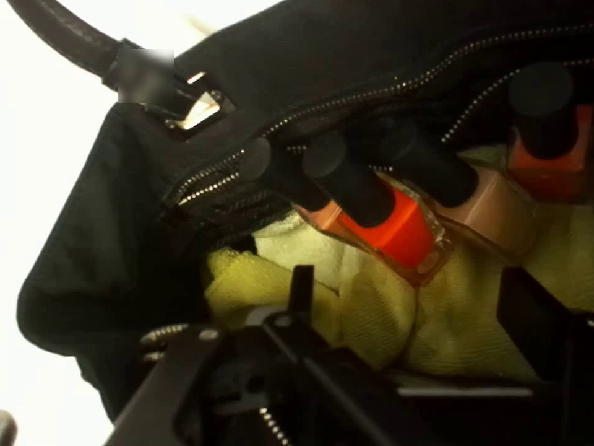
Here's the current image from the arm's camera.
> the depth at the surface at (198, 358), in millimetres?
107 mm
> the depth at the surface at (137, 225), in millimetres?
183 mm
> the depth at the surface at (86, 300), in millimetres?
173 mm
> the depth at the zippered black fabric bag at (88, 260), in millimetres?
170 mm
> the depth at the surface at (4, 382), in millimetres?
475 mm
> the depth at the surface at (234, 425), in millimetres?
117 mm
